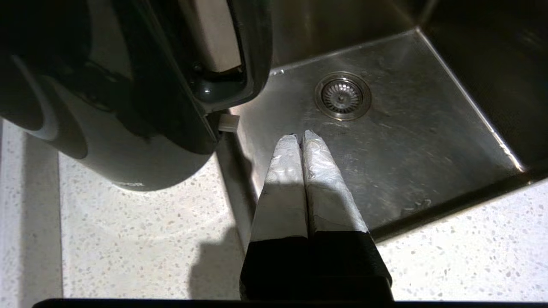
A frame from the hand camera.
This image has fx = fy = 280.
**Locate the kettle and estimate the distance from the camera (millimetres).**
(x=107, y=128), 177 millimetres

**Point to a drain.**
(x=343, y=94)

